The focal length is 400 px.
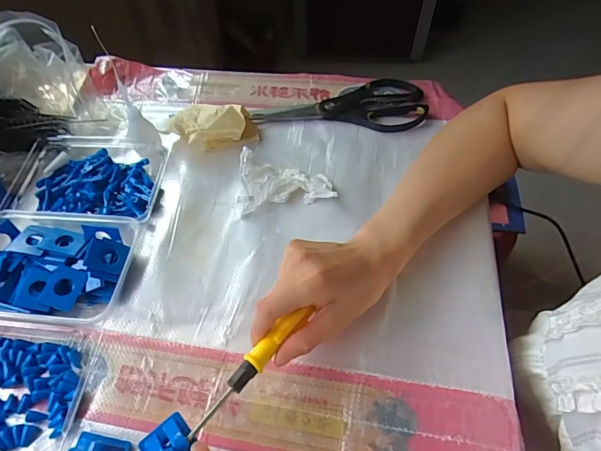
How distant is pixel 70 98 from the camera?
1.661 ft

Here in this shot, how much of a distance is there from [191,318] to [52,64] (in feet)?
1.324

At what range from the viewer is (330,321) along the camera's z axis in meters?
0.319

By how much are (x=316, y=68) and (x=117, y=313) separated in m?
2.267

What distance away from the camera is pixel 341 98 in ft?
1.744

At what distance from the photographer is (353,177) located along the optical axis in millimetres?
465

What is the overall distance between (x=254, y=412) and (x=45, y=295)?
8.75 inches

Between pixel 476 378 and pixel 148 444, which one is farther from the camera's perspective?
pixel 476 378

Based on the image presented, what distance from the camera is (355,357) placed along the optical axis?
1.139 ft

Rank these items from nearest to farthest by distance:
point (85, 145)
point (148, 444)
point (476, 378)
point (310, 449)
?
point (148, 444) → point (310, 449) → point (476, 378) → point (85, 145)

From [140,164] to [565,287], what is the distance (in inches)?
33.68

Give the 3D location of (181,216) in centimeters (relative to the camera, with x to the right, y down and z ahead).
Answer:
(-13.3, -1.0, 43.2)

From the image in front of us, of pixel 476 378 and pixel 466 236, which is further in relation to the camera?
pixel 466 236

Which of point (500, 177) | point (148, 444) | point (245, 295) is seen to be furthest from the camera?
point (500, 177)

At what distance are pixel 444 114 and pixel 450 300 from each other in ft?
0.883

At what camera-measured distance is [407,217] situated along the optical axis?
377mm

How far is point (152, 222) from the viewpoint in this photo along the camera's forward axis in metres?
0.447

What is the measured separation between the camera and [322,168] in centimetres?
47.2

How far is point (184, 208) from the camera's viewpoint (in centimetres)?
43.9

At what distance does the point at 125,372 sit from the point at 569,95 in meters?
0.476

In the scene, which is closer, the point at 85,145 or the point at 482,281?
the point at 482,281

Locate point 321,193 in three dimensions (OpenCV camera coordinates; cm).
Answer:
(2.2, -3.5, 43.2)

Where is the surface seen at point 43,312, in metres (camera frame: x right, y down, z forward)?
(-0.238, 0.080, 0.351)
